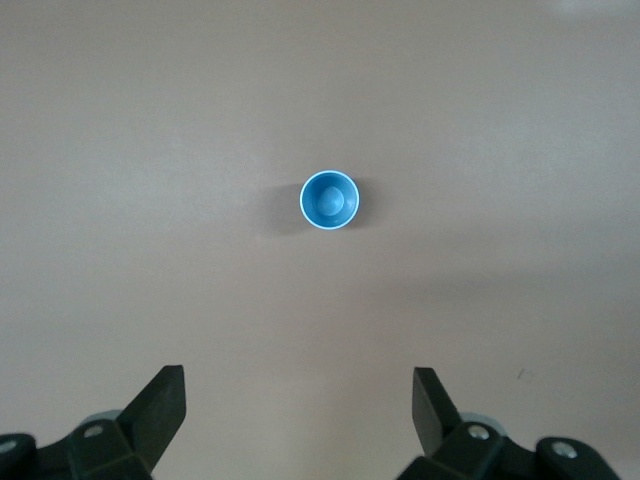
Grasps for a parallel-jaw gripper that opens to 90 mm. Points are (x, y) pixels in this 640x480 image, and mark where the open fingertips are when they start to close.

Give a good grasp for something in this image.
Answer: [[325, 169], [330, 230]]

